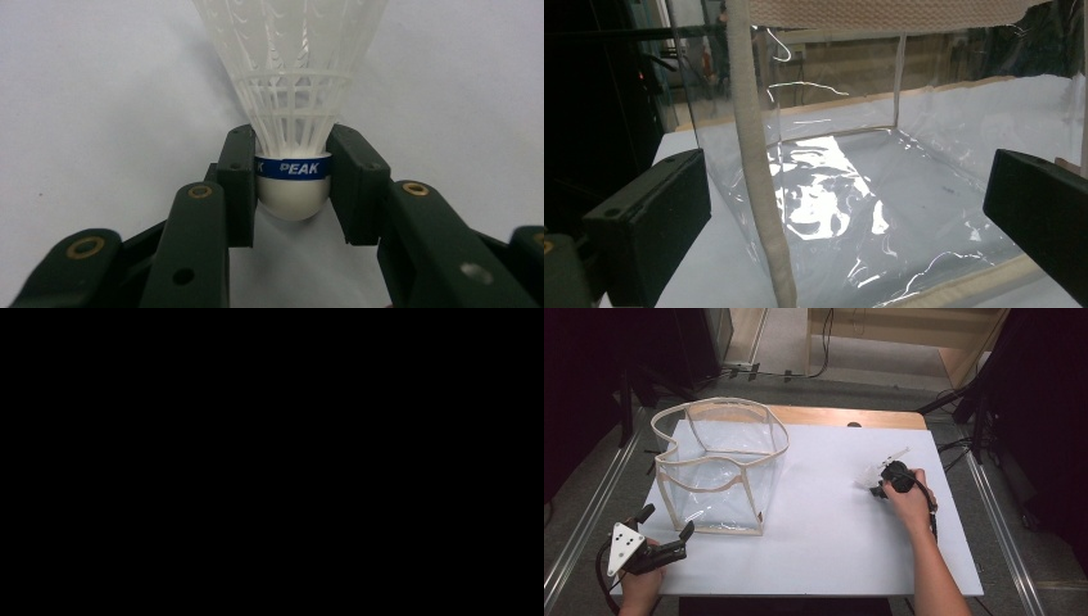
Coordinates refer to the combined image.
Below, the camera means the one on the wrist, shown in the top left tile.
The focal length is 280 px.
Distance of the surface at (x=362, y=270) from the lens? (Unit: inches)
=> Its depth is about 4.2 in.
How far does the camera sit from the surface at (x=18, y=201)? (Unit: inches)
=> The depth is 4.3 in.
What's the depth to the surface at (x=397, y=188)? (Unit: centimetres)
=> The surface at (x=397, y=188) sits about 7.3 cm away.
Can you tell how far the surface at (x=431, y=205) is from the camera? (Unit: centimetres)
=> The depth is 6.7 cm.
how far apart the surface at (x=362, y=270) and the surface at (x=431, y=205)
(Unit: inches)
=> Looks like 2.0 in.
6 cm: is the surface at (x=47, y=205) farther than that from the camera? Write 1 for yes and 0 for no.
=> 1
